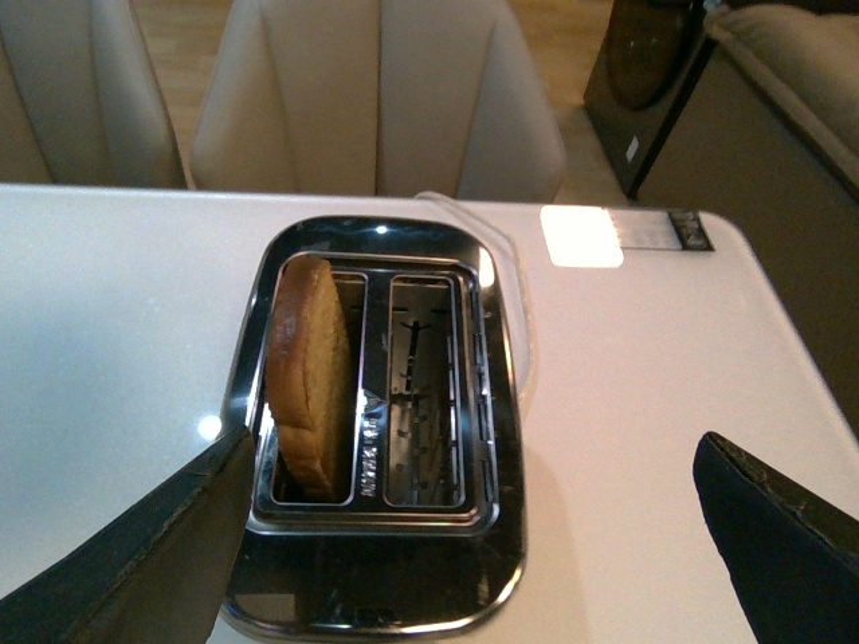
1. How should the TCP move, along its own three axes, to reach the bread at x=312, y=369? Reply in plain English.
The fingertips will meet the bread at x=312, y=369 after a gripper-frame move of 65 mm to the left, 77 mm down and 138 mm forward.
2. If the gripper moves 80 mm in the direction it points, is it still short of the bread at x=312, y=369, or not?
yes
